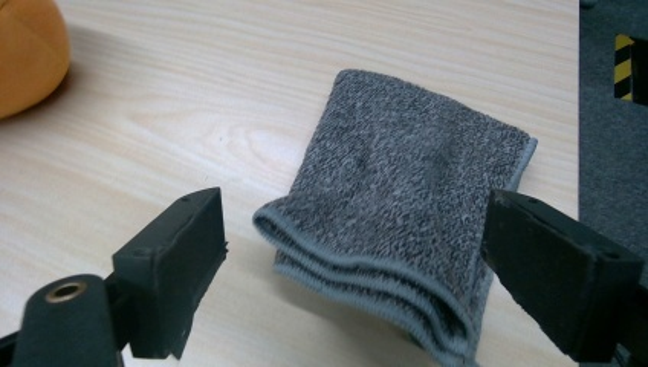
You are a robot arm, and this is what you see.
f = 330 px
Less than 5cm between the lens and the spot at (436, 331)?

no

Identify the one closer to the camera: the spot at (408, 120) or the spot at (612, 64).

the spot at (408, 120)

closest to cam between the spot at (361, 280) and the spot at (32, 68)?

the spot at (361, 280)

